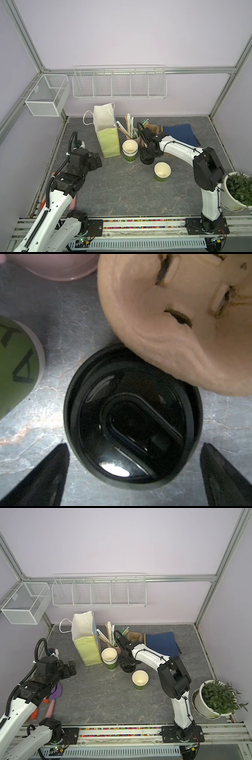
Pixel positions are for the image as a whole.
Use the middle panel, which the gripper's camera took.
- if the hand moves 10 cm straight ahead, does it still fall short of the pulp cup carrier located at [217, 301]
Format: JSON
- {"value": false}
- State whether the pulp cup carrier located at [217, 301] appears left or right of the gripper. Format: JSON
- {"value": "right"}
